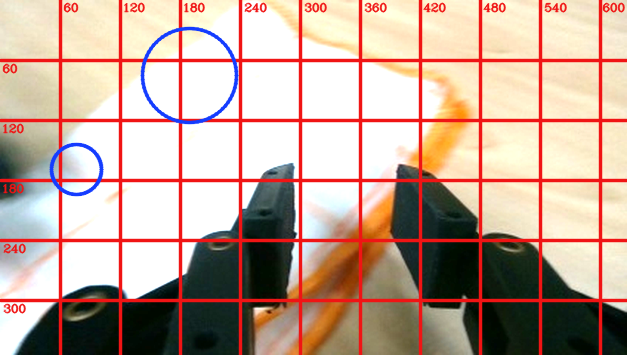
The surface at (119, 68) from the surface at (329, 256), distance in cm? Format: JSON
{"value_cm": 17.5}
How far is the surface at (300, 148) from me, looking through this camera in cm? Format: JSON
{"value_cm": 15.5}
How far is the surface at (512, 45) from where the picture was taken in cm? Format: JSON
{"value_cm": 17.8}
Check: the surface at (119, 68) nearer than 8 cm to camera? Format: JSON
{"value": false}
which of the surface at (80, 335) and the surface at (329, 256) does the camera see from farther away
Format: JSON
{"value": "surface at (329, 256)"}
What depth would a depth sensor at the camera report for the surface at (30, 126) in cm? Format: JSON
{"value_cm": 18.0}
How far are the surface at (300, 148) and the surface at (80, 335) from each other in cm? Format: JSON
{"value_cm": 11.6}
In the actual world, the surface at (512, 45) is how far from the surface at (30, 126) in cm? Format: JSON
{"value_cm": 27.4}
